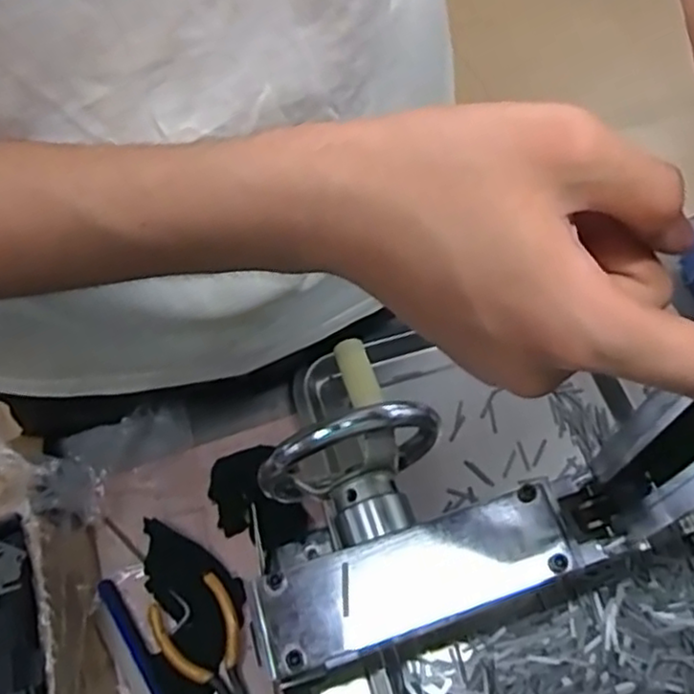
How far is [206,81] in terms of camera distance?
250mm

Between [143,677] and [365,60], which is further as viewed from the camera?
[143,677]

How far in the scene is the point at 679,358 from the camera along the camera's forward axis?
18.6cm

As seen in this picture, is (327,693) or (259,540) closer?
(327,693)

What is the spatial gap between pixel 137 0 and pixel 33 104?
0.197ft

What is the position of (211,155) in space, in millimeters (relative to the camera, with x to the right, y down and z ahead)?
(-40, -57, 199)

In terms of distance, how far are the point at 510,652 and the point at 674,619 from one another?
111mm

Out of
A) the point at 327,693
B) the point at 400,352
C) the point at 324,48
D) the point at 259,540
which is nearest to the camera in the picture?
the point at 324,48

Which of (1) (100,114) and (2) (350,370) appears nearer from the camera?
(1) (100,114)

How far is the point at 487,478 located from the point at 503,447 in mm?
28

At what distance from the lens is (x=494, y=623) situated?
1.551 ft

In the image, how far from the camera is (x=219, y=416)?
1.847ft

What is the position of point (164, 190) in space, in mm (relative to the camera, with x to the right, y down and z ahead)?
(-54, -47, 201)

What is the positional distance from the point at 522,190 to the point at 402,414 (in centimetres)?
22.6

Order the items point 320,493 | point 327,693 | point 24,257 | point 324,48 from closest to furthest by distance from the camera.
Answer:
point 24,257 → point 324,48 → point 320,493 → point 327,693

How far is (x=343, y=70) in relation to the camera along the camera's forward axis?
10.05 inches

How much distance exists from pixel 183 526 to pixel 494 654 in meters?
0.232

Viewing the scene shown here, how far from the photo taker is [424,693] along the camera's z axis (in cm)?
45.1

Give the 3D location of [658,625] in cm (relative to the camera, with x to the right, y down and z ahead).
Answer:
(20.6, 18.3, 46.0)

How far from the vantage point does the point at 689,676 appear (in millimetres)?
446

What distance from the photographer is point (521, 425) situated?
0.537m

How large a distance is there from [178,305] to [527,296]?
8.06 inches

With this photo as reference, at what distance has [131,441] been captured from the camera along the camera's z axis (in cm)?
54.4
